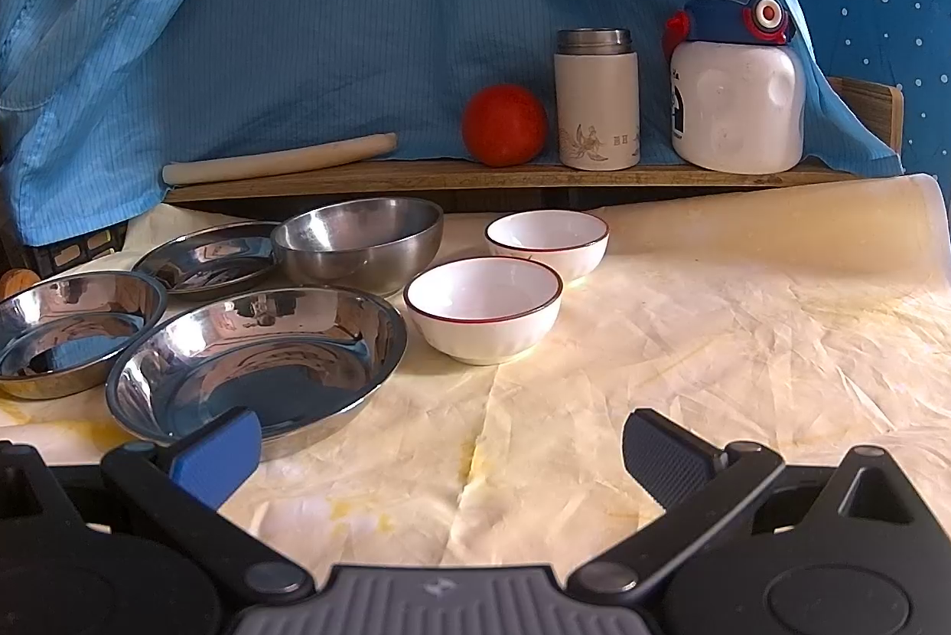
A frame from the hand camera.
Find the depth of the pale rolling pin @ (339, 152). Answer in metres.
0.506 metres
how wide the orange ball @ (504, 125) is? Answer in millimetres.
70 millimetres
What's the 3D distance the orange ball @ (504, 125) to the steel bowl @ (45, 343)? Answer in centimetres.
39.2 centimetres
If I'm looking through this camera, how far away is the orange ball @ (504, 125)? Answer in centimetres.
43.7 centimetres
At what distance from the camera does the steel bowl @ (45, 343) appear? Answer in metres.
0.339 metres
